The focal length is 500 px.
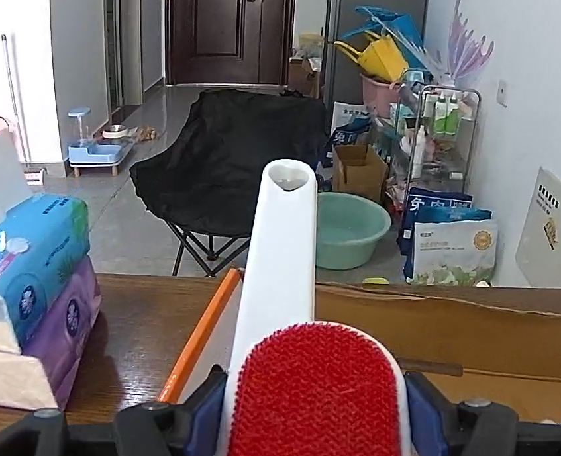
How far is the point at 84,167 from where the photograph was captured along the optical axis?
8.678 ft

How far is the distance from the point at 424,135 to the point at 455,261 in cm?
55.1

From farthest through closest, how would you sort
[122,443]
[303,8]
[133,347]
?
[303,8]
[133,347]
[122,443]

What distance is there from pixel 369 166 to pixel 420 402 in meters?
2.09

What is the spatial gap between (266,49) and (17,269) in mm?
4452

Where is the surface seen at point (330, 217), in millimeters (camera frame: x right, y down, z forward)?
(198, -43, 1981)

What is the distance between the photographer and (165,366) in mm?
386

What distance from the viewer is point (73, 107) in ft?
8.77

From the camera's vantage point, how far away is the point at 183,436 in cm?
9.4

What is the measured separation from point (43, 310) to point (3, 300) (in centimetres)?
5.4

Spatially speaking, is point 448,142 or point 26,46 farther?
point 26,46

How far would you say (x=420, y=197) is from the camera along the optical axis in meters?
1.89

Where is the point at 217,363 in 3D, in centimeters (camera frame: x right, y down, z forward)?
(-4.3, 9.1, 32.3)

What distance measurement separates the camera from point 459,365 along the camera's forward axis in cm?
38.0

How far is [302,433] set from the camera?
10.3cm

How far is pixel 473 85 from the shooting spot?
6.238 feet

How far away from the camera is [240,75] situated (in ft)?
14.90

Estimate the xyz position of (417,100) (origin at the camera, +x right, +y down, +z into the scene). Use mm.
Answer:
(526, -502, 1838)

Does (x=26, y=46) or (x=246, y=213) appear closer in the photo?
(x=246, y=213)

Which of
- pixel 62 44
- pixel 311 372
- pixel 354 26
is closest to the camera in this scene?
pixel 311 372

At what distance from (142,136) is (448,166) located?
1.89 m

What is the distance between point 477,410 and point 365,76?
2.69 m

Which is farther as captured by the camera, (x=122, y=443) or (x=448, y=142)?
(x=448, y=142)
